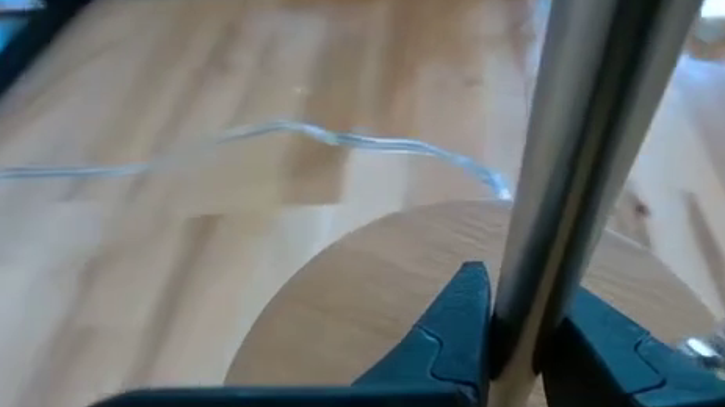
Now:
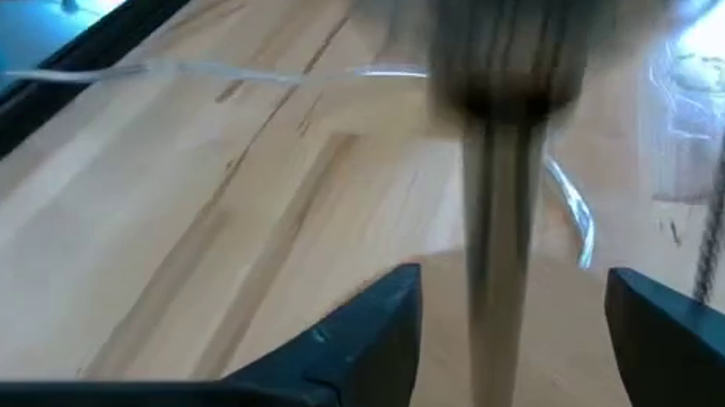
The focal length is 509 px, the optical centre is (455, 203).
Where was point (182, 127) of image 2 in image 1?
[26, 239]
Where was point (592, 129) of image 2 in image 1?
[447, 169]
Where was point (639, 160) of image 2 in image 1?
[492, 195]
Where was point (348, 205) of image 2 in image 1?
[214, 297]
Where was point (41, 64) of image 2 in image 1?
out of view
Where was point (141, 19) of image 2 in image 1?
out of view
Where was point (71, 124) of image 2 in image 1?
out of view
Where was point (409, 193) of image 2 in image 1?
[274, 271]
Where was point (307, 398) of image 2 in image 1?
on the gripper
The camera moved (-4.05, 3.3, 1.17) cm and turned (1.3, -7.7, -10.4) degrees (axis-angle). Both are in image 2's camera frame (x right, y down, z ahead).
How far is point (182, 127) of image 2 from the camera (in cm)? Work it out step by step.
Same point in image 1: (26, 239)
Lens distortion: small
Corrected for the turn = (26, 239) rotated by (-1.3, 7.7, 10.4) degrees = (131, 182)
Shift in y = 182 - 127 = 55 px
Pixels from centre = 182 - 203 = -21 px
Depth = (focal length * move down - pixels from centre * move ahead) / shift = (509 * 3.3 - (-21) * 1.17) / 55 = (1679.7 - (-24.57)) / 55 = 1704.27 / 55 = 31.0 cm
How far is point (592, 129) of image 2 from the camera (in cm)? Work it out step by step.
Same point in image 1: (447, 169)
Lens distortion: small
Corrected for the turn = (447, 169) rotated by (-1.3, 7.7, 10.4) degrees = (521, 186)
Shift in x = 521 - 592 = -71 px
Pixels from centre = 521 - 455 = 66 px
Depth = (focal length * move right - pixels from centre * move ahead) / shift = (509 * (-4.05) - 66 * 1.17) / (-71) = (-2061.45 - 77.22) / (-71) = -2138.67 / (-71) = 30.1 cm
